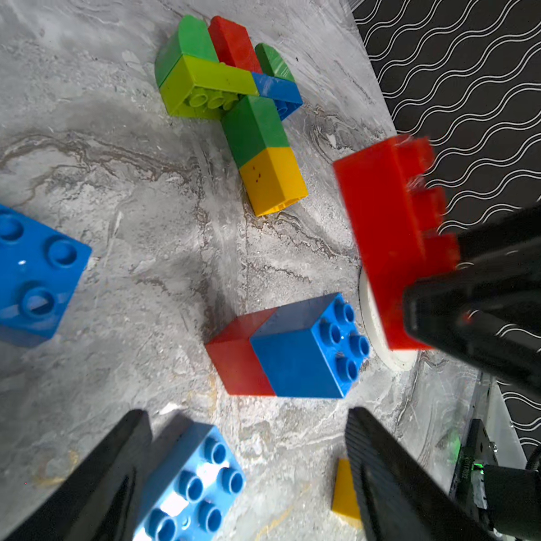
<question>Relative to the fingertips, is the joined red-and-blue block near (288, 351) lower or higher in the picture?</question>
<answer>higher</answer>
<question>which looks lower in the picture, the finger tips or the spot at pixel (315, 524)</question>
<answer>the spot at pixel (315, 524)</answer>
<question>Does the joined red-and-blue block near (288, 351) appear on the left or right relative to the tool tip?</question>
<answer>right</answer>
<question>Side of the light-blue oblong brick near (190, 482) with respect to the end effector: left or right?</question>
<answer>left</answer>
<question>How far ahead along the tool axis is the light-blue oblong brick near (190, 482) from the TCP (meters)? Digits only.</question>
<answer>0.011</answer>
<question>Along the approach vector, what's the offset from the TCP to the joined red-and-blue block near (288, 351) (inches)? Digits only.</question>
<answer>1.6</answer>
